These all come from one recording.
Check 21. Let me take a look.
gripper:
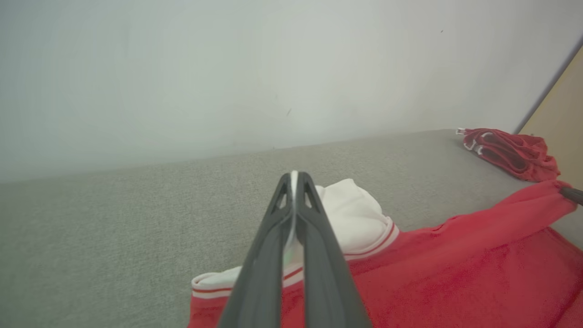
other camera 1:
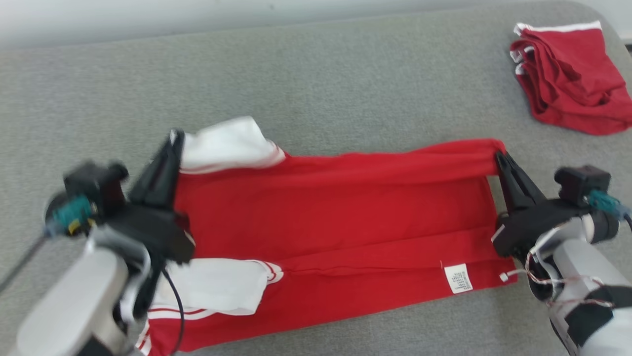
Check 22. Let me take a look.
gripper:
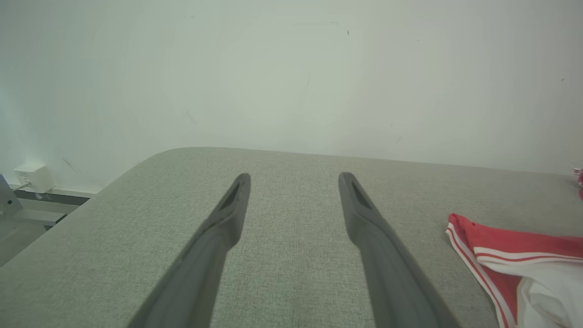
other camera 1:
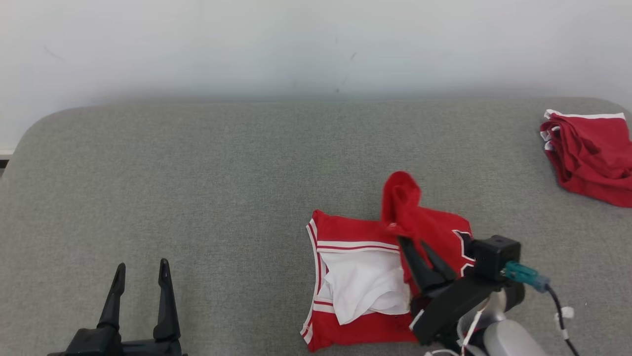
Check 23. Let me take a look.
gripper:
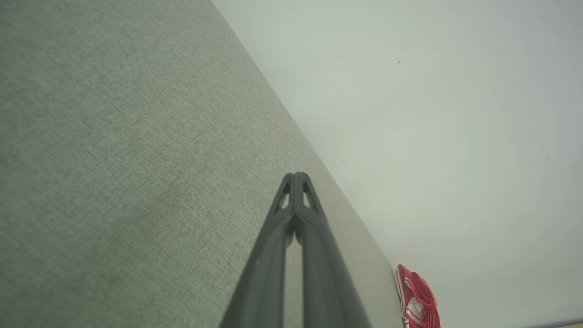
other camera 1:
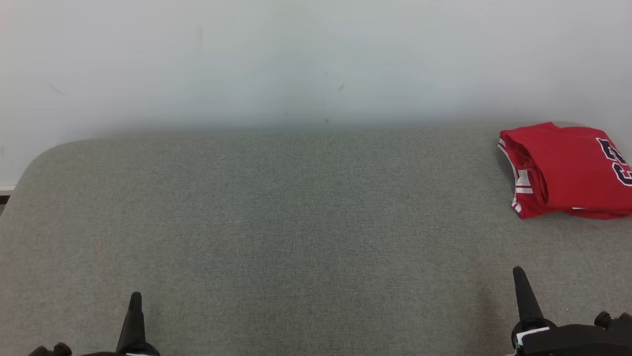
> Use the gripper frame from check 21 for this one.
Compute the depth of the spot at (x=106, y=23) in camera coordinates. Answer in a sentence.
It's 29.0 centimeters away.
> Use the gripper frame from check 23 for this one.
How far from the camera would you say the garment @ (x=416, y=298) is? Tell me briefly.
53.9 centimeters, roughly.
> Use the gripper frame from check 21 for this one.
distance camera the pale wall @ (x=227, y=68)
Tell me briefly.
Looks like 38.8 centimeters.
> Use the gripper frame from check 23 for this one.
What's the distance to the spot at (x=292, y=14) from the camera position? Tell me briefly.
Somewhere near 50.0 centimeters.
